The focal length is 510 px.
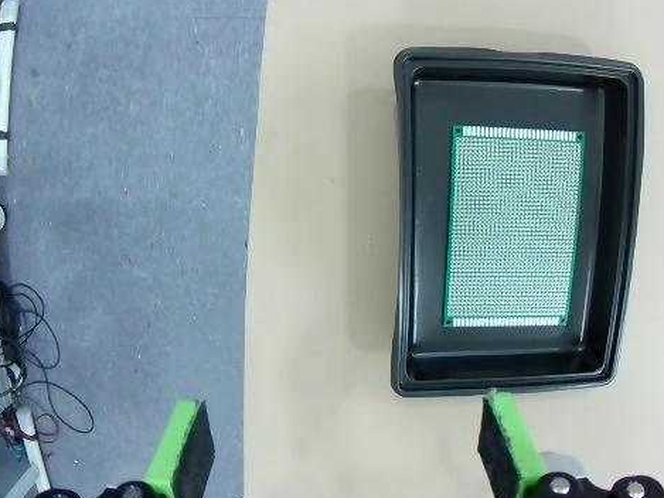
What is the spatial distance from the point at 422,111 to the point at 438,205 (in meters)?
0.054

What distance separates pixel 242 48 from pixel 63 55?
494 mm

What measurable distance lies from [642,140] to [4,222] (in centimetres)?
150.3

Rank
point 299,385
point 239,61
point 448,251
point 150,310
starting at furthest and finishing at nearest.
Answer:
point 150,310
point 239,61
point 299,385
point 448,251

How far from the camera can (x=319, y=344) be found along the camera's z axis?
0.311 meters

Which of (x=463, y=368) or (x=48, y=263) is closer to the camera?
(x=463, y=368)

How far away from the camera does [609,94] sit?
0.828 feet

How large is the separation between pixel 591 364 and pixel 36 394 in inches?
63.75

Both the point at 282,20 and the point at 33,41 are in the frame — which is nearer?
the point at 282,20

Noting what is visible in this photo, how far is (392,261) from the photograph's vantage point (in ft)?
0.966

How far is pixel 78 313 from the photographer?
51.53 inches

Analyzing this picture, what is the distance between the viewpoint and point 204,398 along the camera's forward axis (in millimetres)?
1344

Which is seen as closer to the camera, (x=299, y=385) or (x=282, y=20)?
(x=282, y=20)

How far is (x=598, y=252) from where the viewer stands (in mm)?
280

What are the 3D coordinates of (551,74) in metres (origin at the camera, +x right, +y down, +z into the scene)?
(0.116, -0.093, 0.243)

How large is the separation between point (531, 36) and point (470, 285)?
0.150 metres

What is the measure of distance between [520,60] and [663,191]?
5.27 inches

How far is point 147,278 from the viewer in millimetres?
1264

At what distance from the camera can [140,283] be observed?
4.167 ft

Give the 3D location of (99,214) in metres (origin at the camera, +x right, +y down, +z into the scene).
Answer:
(-0.603, -0.090, 1.232)

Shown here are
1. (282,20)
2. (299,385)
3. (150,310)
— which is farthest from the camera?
(150,310)

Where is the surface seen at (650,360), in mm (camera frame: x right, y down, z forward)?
(221, 77, 301)

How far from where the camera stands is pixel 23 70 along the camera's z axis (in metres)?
1.146
